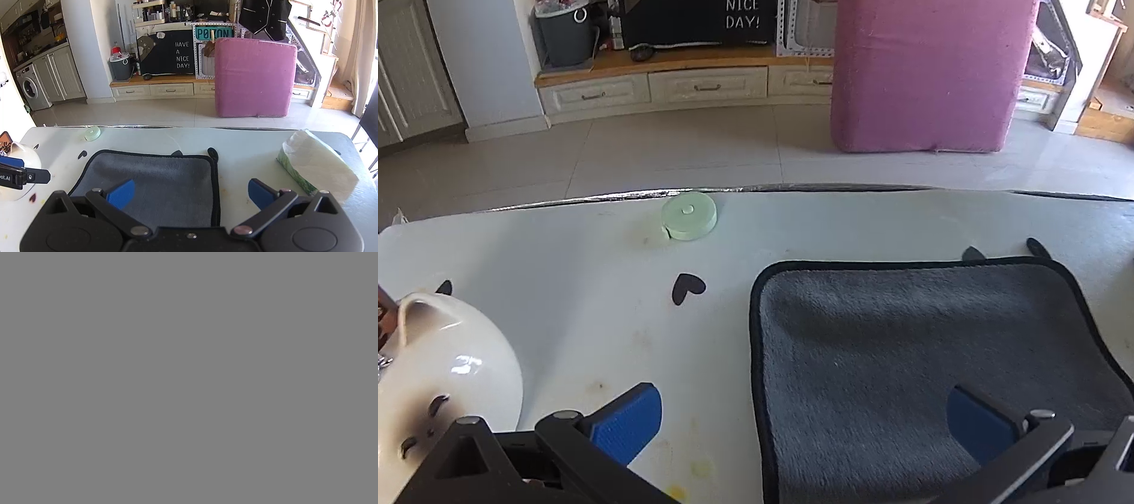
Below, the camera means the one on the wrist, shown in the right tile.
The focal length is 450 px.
width across the green round tape measure at (x=690, y=218)	5.1 cm
closer to camera (the white cat-shaped jar at (x=427, y=386) vs the pink cushion at (x=932, y=56))	the white cat-shaped jar
the green round tape measure at (x=690, y=218) camera depth	38.7 cm
